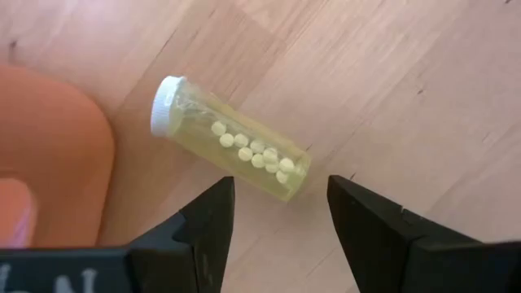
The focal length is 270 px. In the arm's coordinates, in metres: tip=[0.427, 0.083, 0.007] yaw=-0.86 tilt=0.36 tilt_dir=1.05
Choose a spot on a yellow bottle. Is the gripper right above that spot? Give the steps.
Yellow bottle: pixel (232, 150)
Going straight down, the gripper lands at: (285, 190)
Offset right in the picture ≈ -0.021 m
Offset up in the picture ≈ 0.017 m
Picture right, in the arm's axes = (cos(yaw), sin(yaw)) = (cos(-0.86), sin(-0.86)) = (0.652, -0.758)
Picture up, in the arm's axes = (-sin(yaw), cos(yaw)) = (0.758, 0.652)
Move = offset right × picture right + offset up × picture up = -0.021 × (0.652, -0.758) + 0.017 × (0.758, 0.652) = (-0.001, 0.027) m
Goal = tip + move = (0.427, 0.083) + (-0.001, 0.027) = (0.426, 0.110) m
Length of the move = √((-0.001)² + 0.027²) = 0.027 m
Lined up (within 0.02 m)? 0.027 ≥ 0.02, so no
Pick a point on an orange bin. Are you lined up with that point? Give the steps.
Orange bin: pixel (49, 155)
Going straight down, the gripper lands at: (285, 190)
Offset right in the picture ≈ -0.074 m
Offset up in the picture ≈ 0.016 m
Picture right, in the arm's axes = (cos(yaw), sin(yaw)) = (cos(-0.86), sin(-0.86)) = (0.652, -0.758)
Picture up, in the arm's axes = (-sin(yaw), cos(yaw)) = (0.758, 0.652)
Move = offset right × picture right + offset up × picture up = -0.074 × (0.652, -0.758) + 0.016 × (0.758, 0.652) = (-0.036, 0.067) m
Goal = tip + move = (0.427, 0.083) + (-0.036, 0.067) = (0.391, 0.150) m
Length of the move = √((-0.036)² + 0.067²) = 0.076 m
Lined up (within 0.02 m)? 0.076 ≥ 0.02, so no
